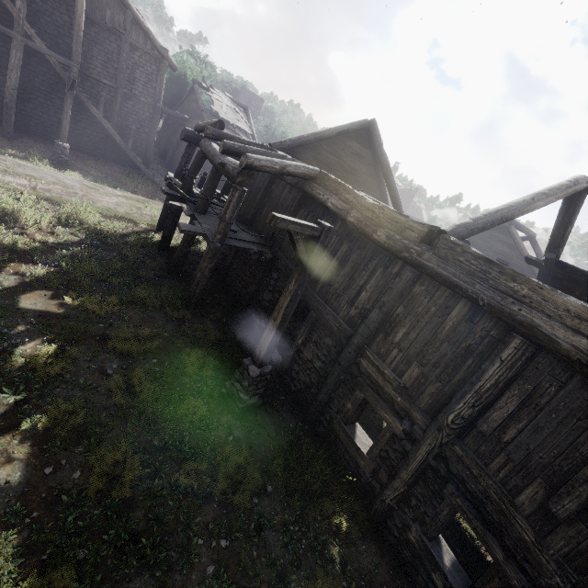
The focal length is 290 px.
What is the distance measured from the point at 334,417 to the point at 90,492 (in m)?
4.86

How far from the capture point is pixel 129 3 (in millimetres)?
17969

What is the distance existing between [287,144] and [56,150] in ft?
43.0

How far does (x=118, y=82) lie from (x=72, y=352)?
2127 cm

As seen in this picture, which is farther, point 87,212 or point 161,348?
point 87,212

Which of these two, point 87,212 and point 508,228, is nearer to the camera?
point 87,212

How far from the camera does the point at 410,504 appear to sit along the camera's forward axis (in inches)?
217

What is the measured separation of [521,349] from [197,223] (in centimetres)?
911

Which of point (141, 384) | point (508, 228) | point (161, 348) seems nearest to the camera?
point (141, 384)

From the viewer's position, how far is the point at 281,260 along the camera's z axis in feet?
32.4

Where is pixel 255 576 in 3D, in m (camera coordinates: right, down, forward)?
(-0.58, 4.26, 4.44)

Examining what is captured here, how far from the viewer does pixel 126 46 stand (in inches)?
742

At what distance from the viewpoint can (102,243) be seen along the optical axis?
11.5 metres

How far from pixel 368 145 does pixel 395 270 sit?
11.2 metres

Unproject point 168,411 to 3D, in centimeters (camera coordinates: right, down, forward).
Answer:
(-249, 232, 583)

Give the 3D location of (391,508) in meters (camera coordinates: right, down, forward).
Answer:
(1.92, 4.21, 5.77)

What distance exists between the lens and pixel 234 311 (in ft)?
36.1

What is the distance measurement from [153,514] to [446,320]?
19.7ft

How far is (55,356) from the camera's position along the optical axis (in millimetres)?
6184

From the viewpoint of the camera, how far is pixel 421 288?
6145 mm

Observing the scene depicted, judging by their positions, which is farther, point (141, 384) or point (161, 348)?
point (161, 348)

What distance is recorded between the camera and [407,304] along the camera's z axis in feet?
20.6

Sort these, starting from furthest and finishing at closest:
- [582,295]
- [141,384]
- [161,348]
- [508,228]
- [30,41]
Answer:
1. [508,228]
2. [30,41]
3. [582,295]
4. [161,348]
5. [141,384]
